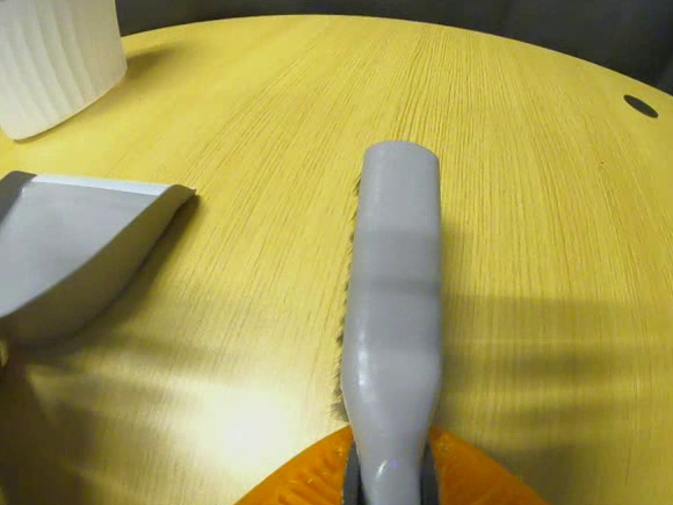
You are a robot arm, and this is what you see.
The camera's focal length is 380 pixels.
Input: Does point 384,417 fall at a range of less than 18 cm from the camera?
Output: yes
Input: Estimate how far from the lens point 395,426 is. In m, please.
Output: around 0.097 m
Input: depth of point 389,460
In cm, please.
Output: around 9.3 cm
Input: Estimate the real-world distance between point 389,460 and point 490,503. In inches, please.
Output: around 1.3 in
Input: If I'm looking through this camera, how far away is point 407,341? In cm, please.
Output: around 10.9 cm
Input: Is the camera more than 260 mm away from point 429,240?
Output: no
